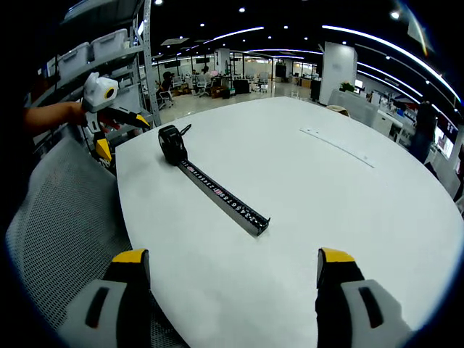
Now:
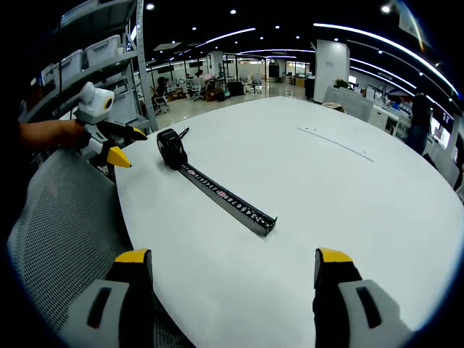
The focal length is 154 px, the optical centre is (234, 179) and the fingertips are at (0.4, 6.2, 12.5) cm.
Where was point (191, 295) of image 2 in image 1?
[185, 294]
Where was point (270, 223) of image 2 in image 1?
[263, 223]
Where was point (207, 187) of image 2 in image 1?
[205, 184]
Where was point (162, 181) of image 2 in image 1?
[161, 177]
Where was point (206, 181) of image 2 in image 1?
[204, 178]
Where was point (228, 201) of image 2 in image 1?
[223, 199]
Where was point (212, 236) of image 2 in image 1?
[207, 234]
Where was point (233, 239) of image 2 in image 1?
[228, 238]
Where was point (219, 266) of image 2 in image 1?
[212, 264]
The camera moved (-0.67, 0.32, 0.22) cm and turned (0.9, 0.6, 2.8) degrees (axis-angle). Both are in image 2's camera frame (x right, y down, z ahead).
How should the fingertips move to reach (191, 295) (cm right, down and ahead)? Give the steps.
Same point in image 1: (185, 294)
Lens distortion: too large to triangulate
Estimated depth ≈ 14.2 cm
Right of the camera ≈ -5.3 cm
Down from the camera ≈ 14.1 cm
Offset = (right, down, depth) - fingertips = (-5.3, 14.1, 14.2) - (0.4, 6.2, 12.5) = (-5.7, 7.9, 1.7) cm
Would the fingertips close on that exact spot? no
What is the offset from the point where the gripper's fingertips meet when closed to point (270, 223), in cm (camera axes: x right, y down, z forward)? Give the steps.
Same point in image 1: (263, 223)
Lens distortion: small
With the camera's turn undone = (263, 223) rotated by (-0.9, -0.6, -2.8) degrees = (264, 224)
Disparity in x = 264 - 270 = -6 px, too small to triangulate
Estimated depth ≈ 21.0 cm
Right of the camera ≈ 5.1 cm
Down from the camera ≈ 6.3 cm
Offset = (right, down, depth) - fingertips = (5.1, 6.3, 21.0) - (0.4, 6.2, 12.5) = (4.7, 0.1, 8.5) cm
Would the fingertips close on that exact spot? no
